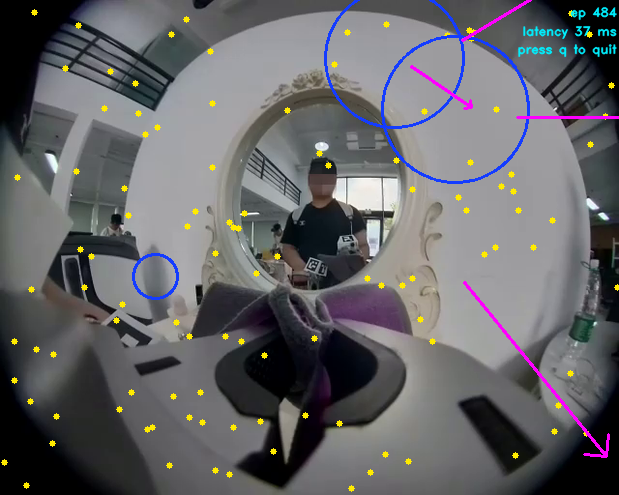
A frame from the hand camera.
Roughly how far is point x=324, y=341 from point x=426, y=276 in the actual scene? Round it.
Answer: 0.28m
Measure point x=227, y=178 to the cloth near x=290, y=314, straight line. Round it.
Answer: 0.45m
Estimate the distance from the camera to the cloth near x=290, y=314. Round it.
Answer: 0.08m
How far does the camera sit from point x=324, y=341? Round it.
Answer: 0.08m
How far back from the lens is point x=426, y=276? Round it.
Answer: 0.25m
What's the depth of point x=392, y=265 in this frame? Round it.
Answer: 0.26m
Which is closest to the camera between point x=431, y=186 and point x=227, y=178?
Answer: point x=431, y=186
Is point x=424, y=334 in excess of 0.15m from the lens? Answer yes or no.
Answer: yes
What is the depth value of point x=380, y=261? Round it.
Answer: 0.27m
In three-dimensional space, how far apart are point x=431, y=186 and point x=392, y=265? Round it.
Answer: 0.18m
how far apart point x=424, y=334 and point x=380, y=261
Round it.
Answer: 0.19m
